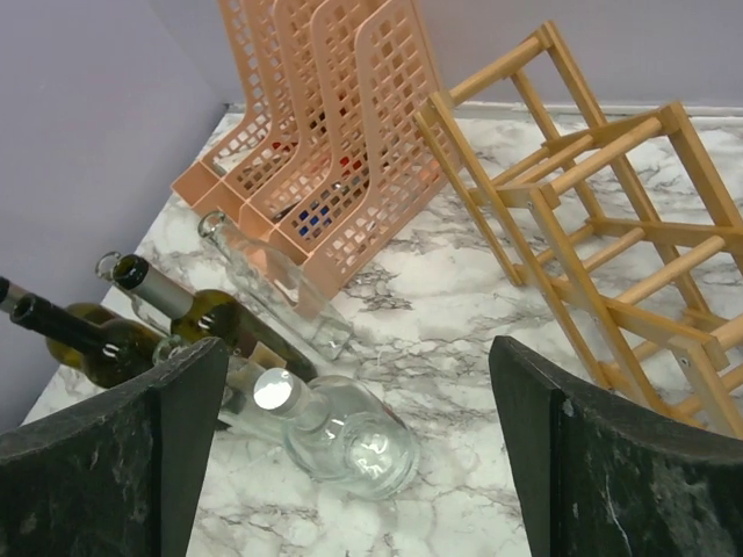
The horizontal direction the wine bottle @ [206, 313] must move in the image to reach the light-wood lattice wine rack @ [701, 335] is right.
the depth move for the light-wood lattice wine rack @ [701, 335] to reach the wine bottle, relative to the camera, is farther
